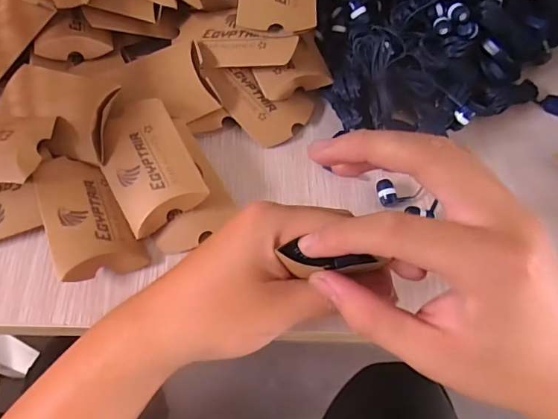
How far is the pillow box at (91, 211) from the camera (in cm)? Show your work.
Endpoints: (57, 157), (91, 278)
Physical size ~ 8.0 cm
Apparent size = sqrt((91 - 57)**2 + (278 - 157)**2) = 126 px
Focal length ~ 460 px
Depth = focal length * physical size / apparent size = 460 * 8.0 / 126 = 29.2 cm
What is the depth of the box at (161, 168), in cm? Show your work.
Endpoints: (128, 105), (183, 211)
Physical size ~ 7.9 cm
Apparent size = sqrt((183 - 128)**2 + (211 - 105)**2) = 119 px
Depth = focal length * physical size / apparent size = 460 * 7.9 / 119 = 30.5 cm
